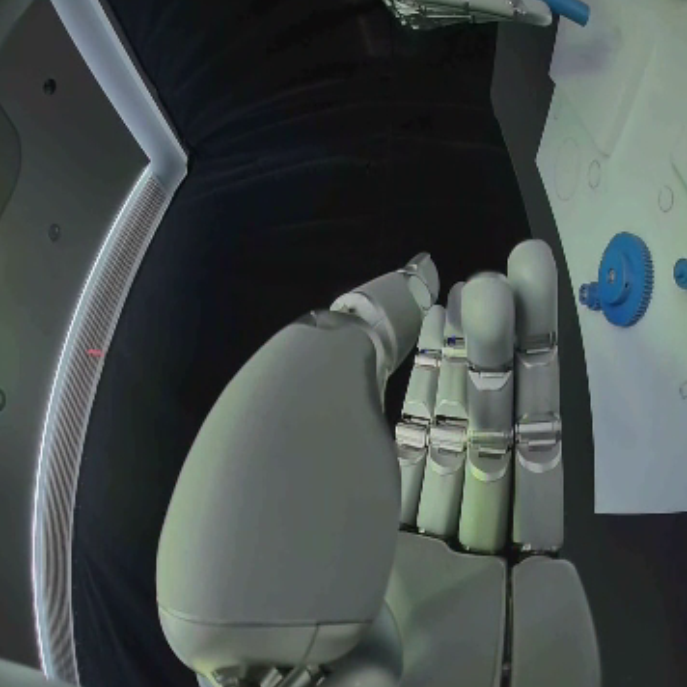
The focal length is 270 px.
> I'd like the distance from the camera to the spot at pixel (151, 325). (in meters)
Depth: 1.04 m.
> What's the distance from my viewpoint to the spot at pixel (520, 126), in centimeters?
That's 33 cm.
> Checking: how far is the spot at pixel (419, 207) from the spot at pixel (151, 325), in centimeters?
My estimate is 118 cm.
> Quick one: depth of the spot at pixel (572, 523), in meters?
That's 0.19 m.
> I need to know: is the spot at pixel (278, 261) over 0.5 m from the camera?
yes
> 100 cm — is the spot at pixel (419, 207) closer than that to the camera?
yes
